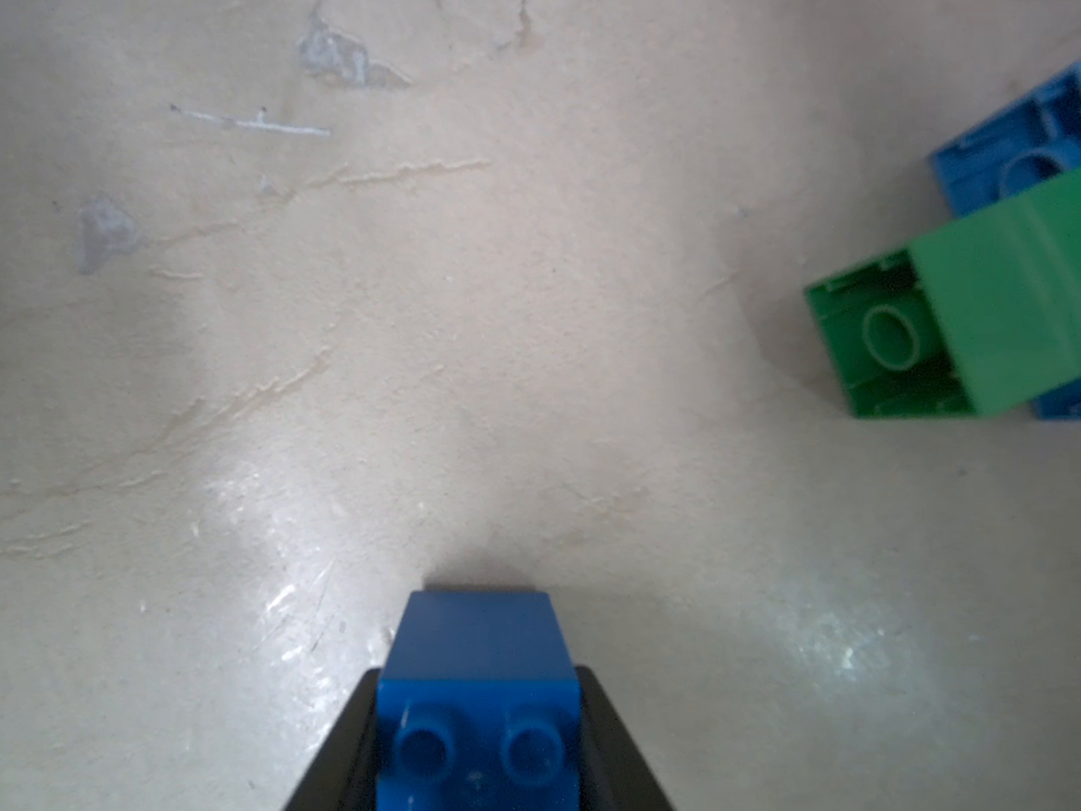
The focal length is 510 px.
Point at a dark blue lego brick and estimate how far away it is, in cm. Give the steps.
Location: (475, 685)
Edge pixels: (377, 731), (577, 733)
Apparent size = √((577 − 377)² + (733 − 731)²) = 200 px
Physical size ≈ 3.1 cm
Distance from the camera = focal length × physical size / apparent size = 510 × 3.1 / 200 = 7.9 cm
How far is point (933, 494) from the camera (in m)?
0.12
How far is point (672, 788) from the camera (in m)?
0.12
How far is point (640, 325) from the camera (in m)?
0.12
